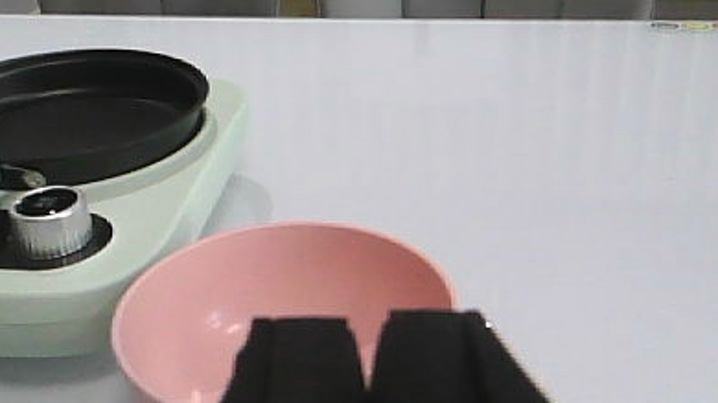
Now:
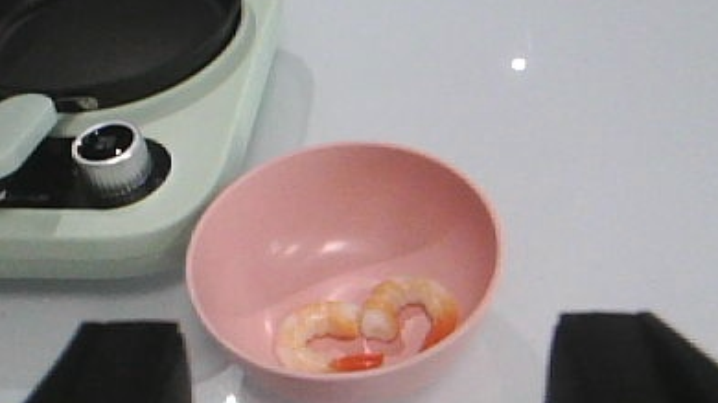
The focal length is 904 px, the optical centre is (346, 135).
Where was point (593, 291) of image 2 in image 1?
[555, 394]
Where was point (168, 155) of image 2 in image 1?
[110, 227]
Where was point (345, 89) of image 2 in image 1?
[302, 209]
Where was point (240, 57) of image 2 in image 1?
[197, 155]
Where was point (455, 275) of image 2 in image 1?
hidden
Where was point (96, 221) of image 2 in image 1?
[23, 280]
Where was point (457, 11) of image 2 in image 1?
[419, 152]
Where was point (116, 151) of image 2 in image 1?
[56, 211]
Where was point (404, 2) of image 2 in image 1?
[367, 143]
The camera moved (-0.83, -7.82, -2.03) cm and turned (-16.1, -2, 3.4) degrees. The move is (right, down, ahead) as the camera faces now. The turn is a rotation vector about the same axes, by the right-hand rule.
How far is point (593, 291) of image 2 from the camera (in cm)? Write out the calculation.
Same point in image 1: (555, 394)
Lens distortion: small
With the camera's turn undone = (555, 394) rotated by (16.1, 2, -3.4) degrees = (587, 121)
Shift in y = 121 - 291 = -170 px
Pixels from centre = 121 - 135 = -14 px
Depth = (focal length * move down - pixels from centre * move ahead) / shift = (904 * (-7.82) - (-14) * (-2.03)) / (-170) = (-7069.28 - 28.42) / (-170) = -7097.7 / (-170) = 41.8 cm
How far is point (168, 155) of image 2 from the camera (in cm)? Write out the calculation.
Same point in image 1: (110, 227)
Lens distortion: small
With the camera's turn undone = (110, 227) rotated by (16.1, 2, -3.4) degrees = (140, -16)
Shift in y = -16 - 155 = -171 px
Pixels from centre = -16 - 135 = -151 px
Depth = (focal length * move down - pixels from centre * move ahead) / shift = (904 * (-7.82) - (-151) * (-2.03)) / (-171) = (-7069.28 - 306.53) / (-171) = -7375.81 / (-171) = 43.1 cm
